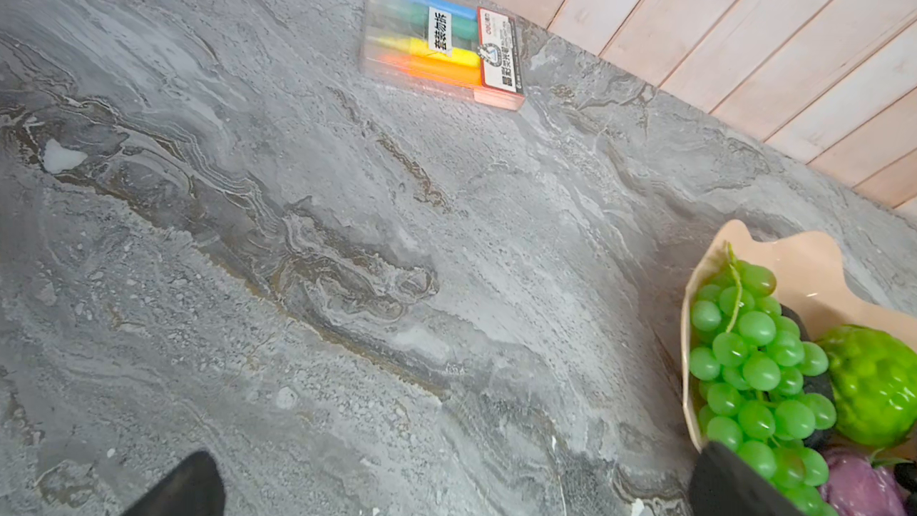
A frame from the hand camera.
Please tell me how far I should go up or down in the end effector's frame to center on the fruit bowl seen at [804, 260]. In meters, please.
down by 0.110
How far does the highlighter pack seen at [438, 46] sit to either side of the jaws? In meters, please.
left by 0.015
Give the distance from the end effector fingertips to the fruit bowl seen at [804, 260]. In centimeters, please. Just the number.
36.3
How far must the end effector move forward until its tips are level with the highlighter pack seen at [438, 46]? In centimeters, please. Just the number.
33.4
